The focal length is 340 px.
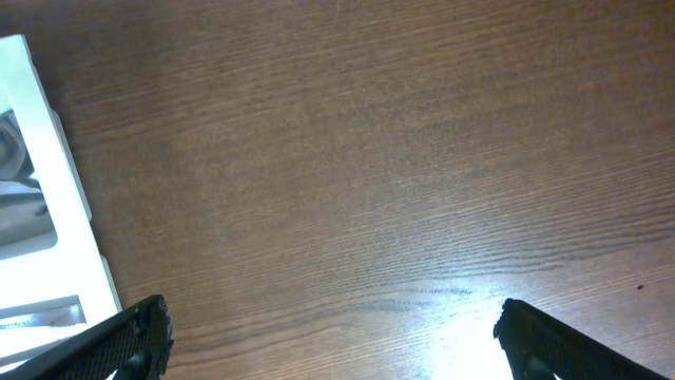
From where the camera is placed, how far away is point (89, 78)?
24.4 centimetres

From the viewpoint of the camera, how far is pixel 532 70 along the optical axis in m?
0.252

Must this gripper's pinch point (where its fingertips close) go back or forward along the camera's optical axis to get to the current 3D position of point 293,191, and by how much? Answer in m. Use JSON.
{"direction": "forward", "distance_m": 0.159}

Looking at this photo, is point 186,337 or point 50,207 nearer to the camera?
point 50,207

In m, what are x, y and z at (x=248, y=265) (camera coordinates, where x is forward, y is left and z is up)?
(0.257, 0.065, -0.058)

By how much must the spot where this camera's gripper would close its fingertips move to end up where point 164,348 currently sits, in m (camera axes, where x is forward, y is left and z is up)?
(-0.003, 0.046, -0.008)

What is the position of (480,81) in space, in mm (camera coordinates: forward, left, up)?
(252, -108, 79)

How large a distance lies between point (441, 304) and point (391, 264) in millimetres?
50

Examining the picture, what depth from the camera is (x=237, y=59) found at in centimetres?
24.6

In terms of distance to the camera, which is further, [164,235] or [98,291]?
[164,235]

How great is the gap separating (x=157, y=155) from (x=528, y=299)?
302 mm

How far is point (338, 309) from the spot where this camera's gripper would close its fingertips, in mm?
177

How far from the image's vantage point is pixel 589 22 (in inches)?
9.88

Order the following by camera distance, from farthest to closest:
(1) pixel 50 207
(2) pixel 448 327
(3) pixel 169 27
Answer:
(2) pixel 448 327
(3) pixel 169 27
(1) pixel 50 207

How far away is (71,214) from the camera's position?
21.0 centimetres

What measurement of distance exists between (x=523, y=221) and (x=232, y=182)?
22.2cm

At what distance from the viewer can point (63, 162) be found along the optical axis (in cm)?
20.9

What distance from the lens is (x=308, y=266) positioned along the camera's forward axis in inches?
10.18

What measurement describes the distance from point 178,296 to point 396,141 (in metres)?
0.200

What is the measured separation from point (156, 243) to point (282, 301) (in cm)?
10.3

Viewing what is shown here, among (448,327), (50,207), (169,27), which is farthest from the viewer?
(448,327)

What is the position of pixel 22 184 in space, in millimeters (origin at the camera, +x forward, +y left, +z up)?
(232, 214, 3)

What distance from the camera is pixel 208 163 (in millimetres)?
251

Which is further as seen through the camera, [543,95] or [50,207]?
[543,95]

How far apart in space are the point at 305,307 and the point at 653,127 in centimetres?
29.8

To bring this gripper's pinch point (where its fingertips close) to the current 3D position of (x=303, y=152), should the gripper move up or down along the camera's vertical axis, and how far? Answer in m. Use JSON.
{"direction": "up", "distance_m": 0.061}

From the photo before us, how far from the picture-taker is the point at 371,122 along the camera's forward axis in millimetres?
252
